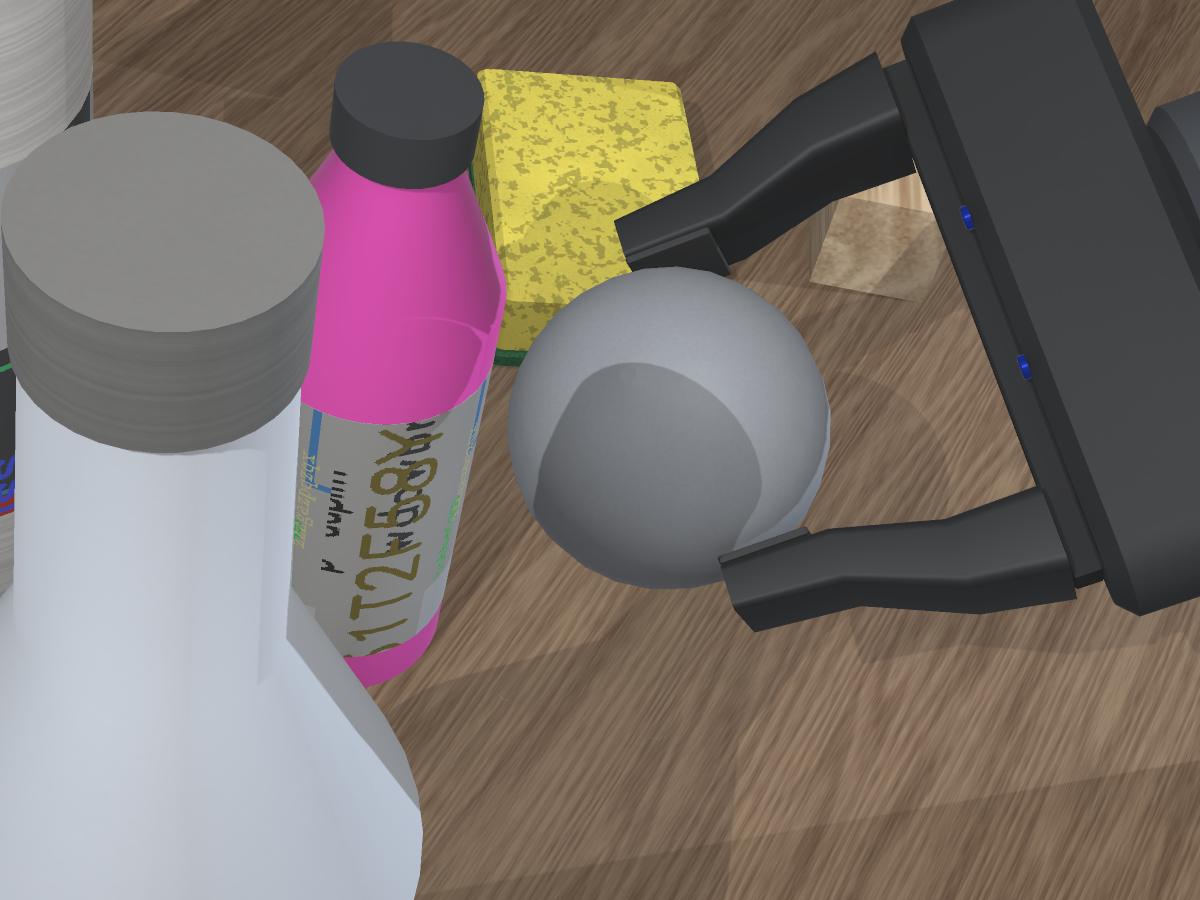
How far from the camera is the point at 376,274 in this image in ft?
1.36

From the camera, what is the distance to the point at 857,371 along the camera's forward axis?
627mm

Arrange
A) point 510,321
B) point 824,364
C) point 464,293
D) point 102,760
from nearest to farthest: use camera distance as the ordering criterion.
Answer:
point 102,760 → point 464,293 → point 510,321 → point 824,364

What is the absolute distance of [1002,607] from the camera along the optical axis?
397 millimetres

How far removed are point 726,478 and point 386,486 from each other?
9.9 centimetres

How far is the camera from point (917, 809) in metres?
0.53

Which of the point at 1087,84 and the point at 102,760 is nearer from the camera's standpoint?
the point at 102,760

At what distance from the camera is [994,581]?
1.242 ft

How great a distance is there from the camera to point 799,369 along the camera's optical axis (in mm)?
400

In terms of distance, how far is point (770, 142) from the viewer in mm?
418

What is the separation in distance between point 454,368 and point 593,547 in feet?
0.19

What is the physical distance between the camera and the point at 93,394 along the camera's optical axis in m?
0.19

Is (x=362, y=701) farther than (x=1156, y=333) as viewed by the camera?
No

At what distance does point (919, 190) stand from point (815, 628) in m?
0.15

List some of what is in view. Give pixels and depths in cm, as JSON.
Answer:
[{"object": "bottle", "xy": [394, 354], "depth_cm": 42.4}]

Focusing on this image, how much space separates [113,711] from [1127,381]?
0.22 m

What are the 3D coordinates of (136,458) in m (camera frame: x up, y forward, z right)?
(-0.001, 0.196, -0.045)

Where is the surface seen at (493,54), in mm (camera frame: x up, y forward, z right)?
(136, 694, -37)
